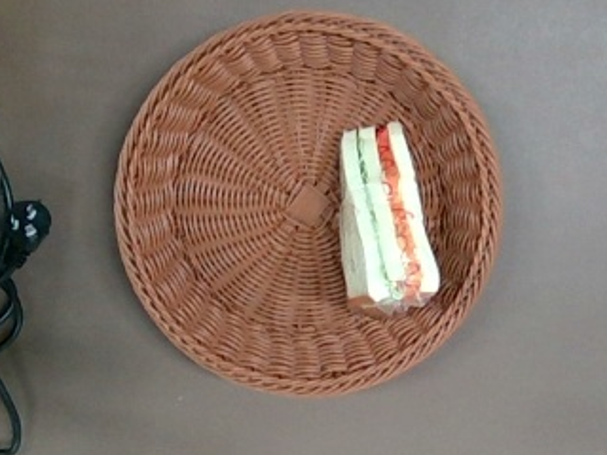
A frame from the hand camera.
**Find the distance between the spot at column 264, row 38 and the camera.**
about 0.552 m

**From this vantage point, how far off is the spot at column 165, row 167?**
about 0.585 m

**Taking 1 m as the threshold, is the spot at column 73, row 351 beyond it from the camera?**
no

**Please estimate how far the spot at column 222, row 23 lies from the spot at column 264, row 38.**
about 0.057 m

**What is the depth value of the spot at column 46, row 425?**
about 0.640 m

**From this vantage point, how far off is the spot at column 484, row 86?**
about 0.599 m

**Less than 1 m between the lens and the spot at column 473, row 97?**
yes

